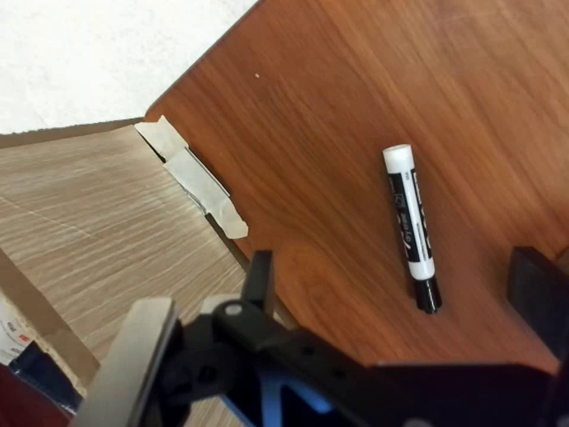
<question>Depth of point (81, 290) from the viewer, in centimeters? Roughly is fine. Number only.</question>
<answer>23</answer>
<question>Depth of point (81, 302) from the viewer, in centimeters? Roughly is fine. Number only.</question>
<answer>23</answer>
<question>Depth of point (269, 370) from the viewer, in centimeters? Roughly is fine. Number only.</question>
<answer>9</answer>
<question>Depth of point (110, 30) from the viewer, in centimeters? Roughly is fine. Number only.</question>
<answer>119</answer>
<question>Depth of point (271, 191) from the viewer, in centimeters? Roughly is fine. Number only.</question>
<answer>33</answer>
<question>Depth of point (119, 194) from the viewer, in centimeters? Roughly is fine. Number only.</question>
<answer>30</answer>
